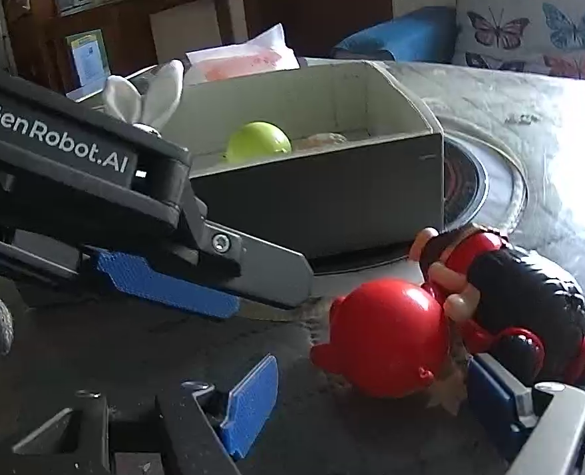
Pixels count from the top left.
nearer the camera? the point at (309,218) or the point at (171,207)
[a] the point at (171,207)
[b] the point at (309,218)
a
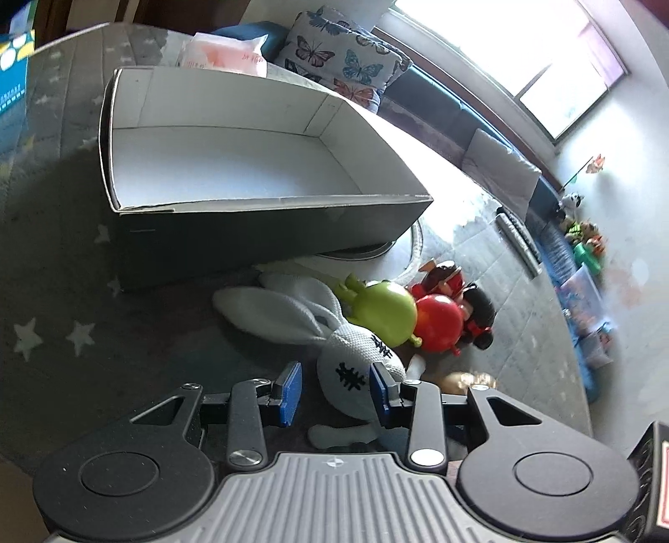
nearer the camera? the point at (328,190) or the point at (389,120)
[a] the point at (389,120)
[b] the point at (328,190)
b
